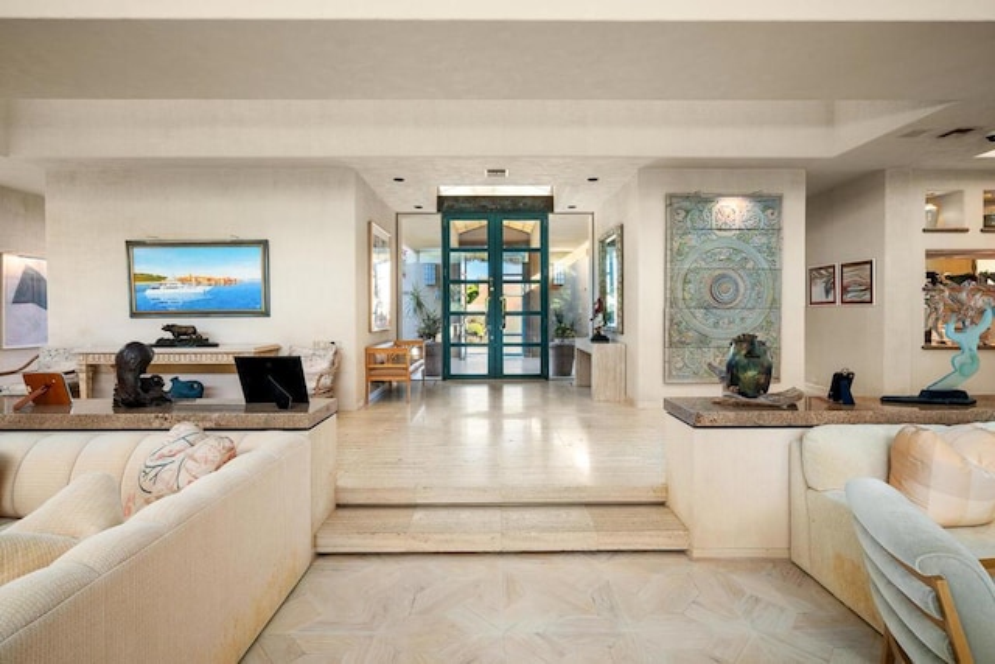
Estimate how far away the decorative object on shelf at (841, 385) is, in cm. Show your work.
Edges: (845, 369), (845, 405)
Actual size: about 21.3 cm
Apparent size = 405 - 369 = 36 px
Focal length: about 510 px
Depth = focal length * actual size / apparent size = 510 * 21.3 / 36 = 301.8 cm
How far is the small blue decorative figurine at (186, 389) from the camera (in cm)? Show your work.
Edges: (169, 387), (204, 392)
Actual size: about 23.7 cm
Apparent size = sqrt((204 - 169)^2 + (392 - 387)^2) = 35 px
Depth = focal length * actual size / apparent size = 510 * 23.7 / 35 = 345.3 cm
